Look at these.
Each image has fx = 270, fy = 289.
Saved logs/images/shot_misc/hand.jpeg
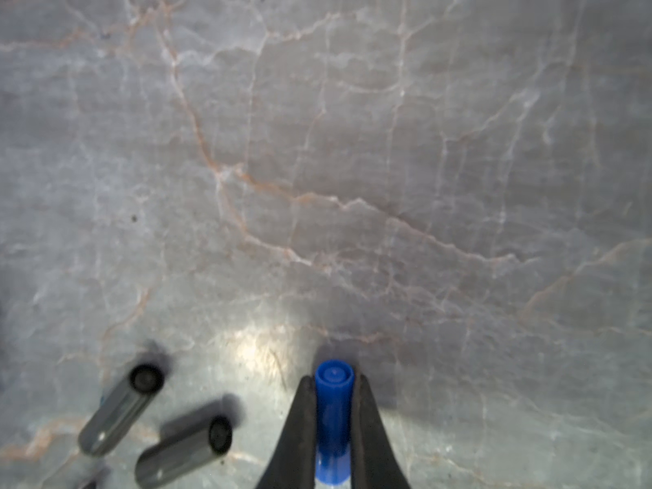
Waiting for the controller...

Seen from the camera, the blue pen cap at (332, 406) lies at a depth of 0.087 m.
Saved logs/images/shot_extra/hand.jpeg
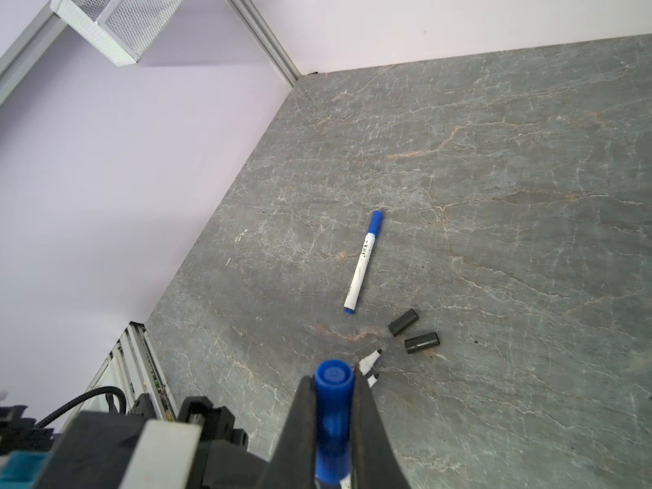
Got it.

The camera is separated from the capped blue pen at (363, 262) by 0.368 m.
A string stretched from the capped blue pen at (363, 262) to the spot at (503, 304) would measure 0.162 m.
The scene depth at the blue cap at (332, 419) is 0.087 m.
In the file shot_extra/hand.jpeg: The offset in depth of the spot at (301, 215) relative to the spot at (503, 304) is 0.221 m.
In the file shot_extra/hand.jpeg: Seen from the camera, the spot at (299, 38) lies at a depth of 0.621 m.
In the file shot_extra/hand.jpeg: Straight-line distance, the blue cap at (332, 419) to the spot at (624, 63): 0.458 m.
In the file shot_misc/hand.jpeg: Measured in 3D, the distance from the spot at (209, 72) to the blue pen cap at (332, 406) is 0.105 m.
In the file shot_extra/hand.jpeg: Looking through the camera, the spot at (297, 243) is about 0.472 m away.
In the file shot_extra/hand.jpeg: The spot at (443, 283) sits 0.311 m from the camera.
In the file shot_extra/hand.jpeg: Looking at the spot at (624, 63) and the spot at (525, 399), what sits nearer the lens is the spot at (525, 399).
